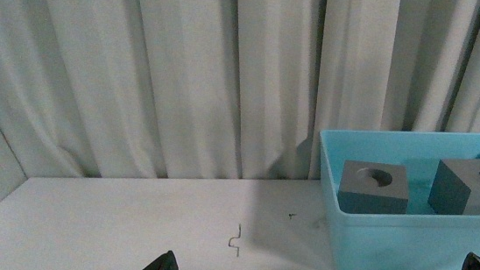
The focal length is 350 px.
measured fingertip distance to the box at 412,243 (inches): 13
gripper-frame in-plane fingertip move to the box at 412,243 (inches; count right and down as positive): [6, 8]
